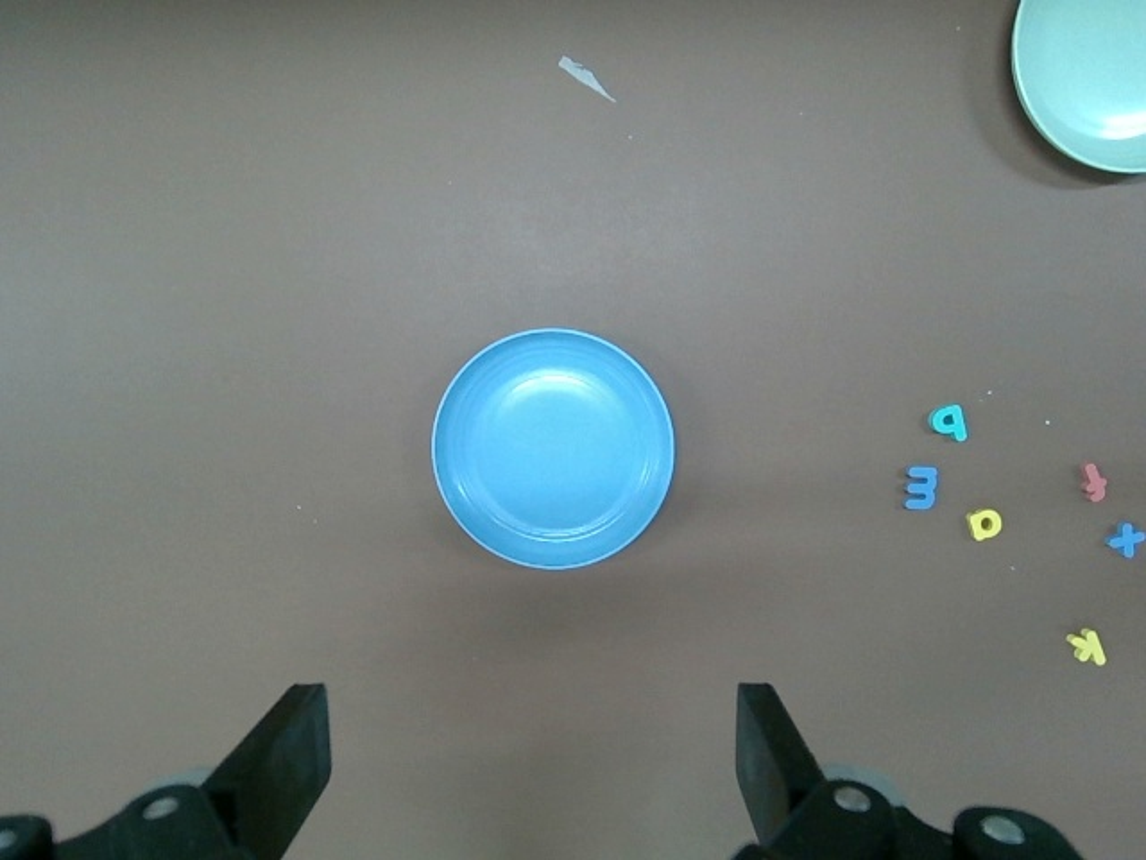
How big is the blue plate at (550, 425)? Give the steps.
True size ≈ 19.6 cm
Opposite edges: (432, 449), (674, 449)
Size in pixels = 674 - 432 = 242 px
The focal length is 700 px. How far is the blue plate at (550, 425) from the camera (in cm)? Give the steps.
Depth = focal length × true size / size in pixels = 700 × 19.6 / 242 = 56.7 cm
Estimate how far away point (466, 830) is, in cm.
63.0
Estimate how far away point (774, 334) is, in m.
0.57
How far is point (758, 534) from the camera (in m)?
0.59
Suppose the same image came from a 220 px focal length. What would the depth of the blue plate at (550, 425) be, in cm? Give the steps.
Depth = focal length × true size / size in pixels = 220 × 19.6 / 242 = 17.8 cm
